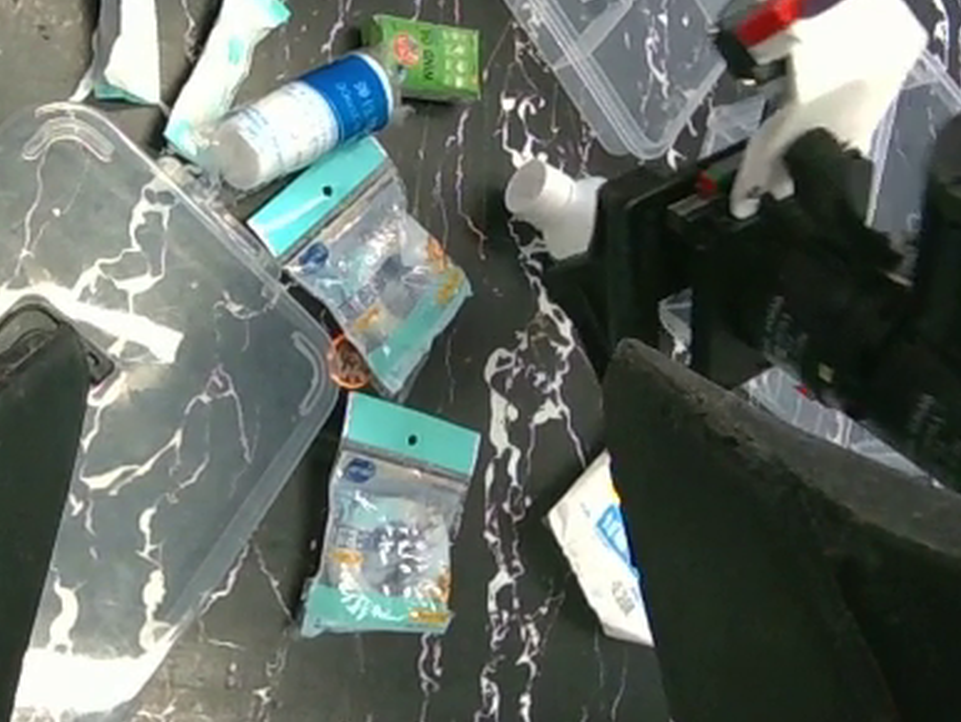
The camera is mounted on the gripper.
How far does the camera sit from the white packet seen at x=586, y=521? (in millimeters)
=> 461 mm
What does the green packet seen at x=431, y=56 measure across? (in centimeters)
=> 3.6 cm
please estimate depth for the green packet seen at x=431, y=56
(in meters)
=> 0.451 m
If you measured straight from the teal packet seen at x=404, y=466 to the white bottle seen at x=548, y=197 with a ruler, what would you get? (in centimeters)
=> 14.2 cm
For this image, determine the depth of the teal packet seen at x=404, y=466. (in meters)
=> 0.418 m
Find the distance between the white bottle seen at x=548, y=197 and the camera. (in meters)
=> 0.459 m
